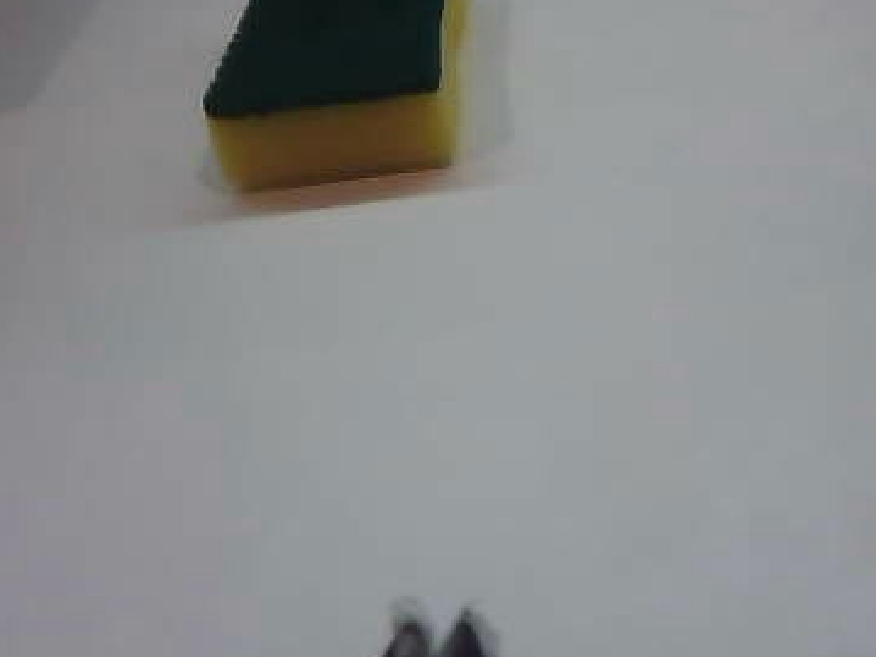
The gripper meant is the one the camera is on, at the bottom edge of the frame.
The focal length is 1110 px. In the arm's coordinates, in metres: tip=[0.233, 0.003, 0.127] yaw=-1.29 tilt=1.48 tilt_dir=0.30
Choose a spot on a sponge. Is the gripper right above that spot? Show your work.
Sponge: pixel (335, 81)
Going straight down, the gripper lands: below the image
Offset right in the image ~ -0.069 m
Offset up in the image ~ 0.224 m
Image right, in the arm's axes = (cos(yaw), sin(yaw)) = (cos(-1.29), sin(-1.29)) = (0.277, -0.961)
Image up, in the arm's axes = (-sin(yaw), cos(yaw)) = (0.961, 0.277)
Move = offset right * image right + offset up * image up = -0.069 * (0.277, -0.961) + 0.224 * (0.961, 0.277) = (0.196, 0.128) m
New position = tip + move = (0.233, 0.003) + (0.196, 0.128) = (0.429, 0.131) m
Length of the move = sqrt(0.196**2 + 0.128**2) = 0.234 m
Lined up (within 0.02 m)? 0.234 >= 0.02, so no
